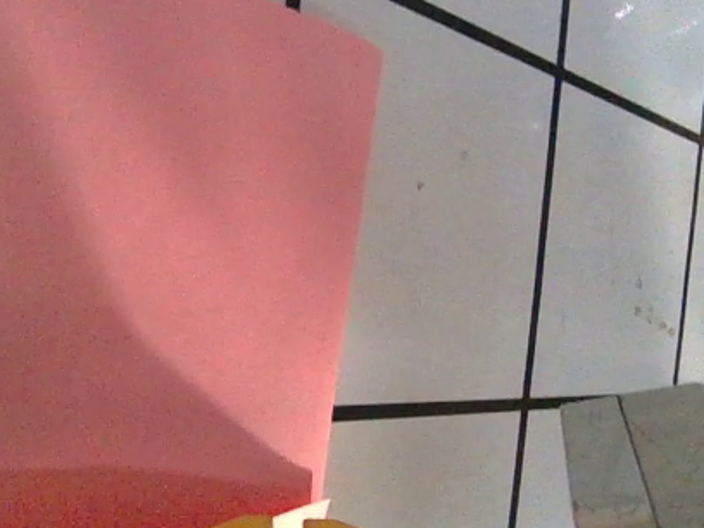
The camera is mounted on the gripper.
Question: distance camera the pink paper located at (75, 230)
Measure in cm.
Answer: Maybe 11.6 centimeters.

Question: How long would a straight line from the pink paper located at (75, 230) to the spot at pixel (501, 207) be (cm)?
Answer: ~12.2 centimeters

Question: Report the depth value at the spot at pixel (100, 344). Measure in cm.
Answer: Somewhere near 12.0 centimeters.

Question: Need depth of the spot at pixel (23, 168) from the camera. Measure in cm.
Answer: 11.0 centimeters.

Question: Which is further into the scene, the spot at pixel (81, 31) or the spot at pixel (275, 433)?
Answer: The spot at pixel (275, 433), by depth.

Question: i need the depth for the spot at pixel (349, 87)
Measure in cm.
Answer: It's about 15.8 centimeters away.

